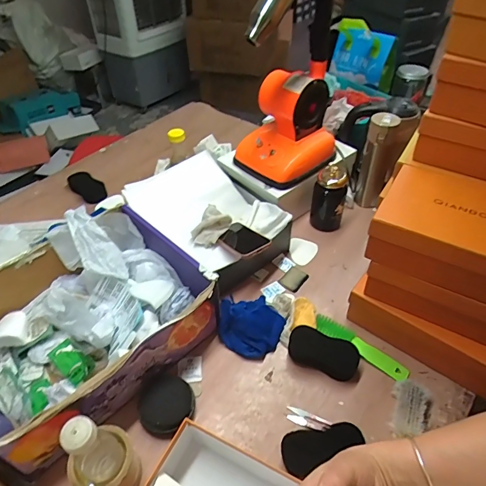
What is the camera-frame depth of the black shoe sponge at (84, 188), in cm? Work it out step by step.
Edges: (72, 174), (103, 199)
True size parallel to the image plane ~ 11.6 cm
Size in the image = sqrt((103 - 72)**2 + (199 - 174)**2) = 40 px
Focal length ~ 400 px
Depth = focal length * true size / size in the image = 400 * 11.6 / 40 = 116.0 cm
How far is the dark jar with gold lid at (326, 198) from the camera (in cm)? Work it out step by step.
Edges: (335, 165), (322, 231)
True size parallel to the image plane ~ 16.4 cm
Size in the image = sqrt((335 - 322)**2 + (231 - 165)**2) = 67 px
Depth = focal length * true size / size in the image = 400 * 16.4 / 67 = 97.9 cm
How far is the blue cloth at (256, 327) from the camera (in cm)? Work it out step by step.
Edges: (218, 323), (285, 323)
True size parallel to the image plane ~ 13.1 cm
Size in the image = 285 - 218 = 67 px
Depth = focal length * true size / size in the image = 400 * 13.1 / 67 = 78.2 cm
